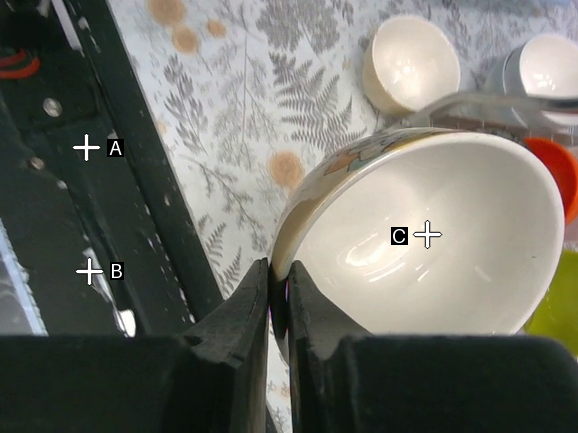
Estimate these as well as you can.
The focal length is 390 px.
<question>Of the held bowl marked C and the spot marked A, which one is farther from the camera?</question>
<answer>The more distant is the spot marked A.</answer>
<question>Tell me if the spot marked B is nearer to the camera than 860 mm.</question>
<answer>yes</answer>
